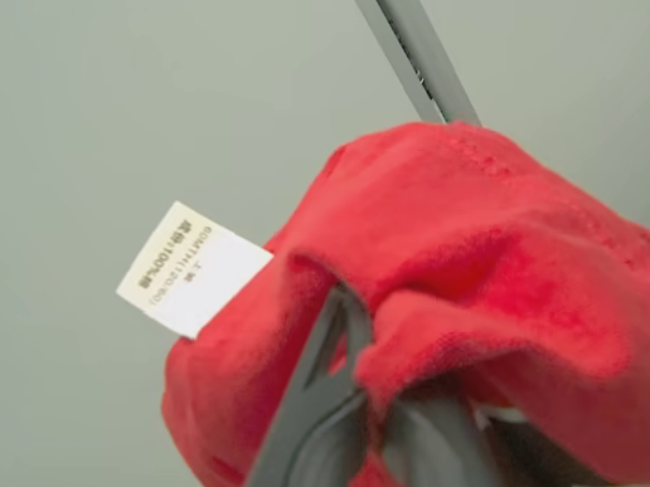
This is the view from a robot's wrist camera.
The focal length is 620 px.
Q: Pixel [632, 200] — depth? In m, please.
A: About 1.020m.
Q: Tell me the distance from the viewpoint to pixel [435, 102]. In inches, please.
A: Roughly 32.9in.
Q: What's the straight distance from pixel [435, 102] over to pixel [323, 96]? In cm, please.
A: Roughly 17.6cm.
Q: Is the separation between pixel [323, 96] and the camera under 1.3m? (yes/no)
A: yes
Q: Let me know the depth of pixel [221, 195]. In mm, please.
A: That's 678mm.
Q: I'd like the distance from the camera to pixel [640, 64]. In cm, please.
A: Estimated at 102.9cm.
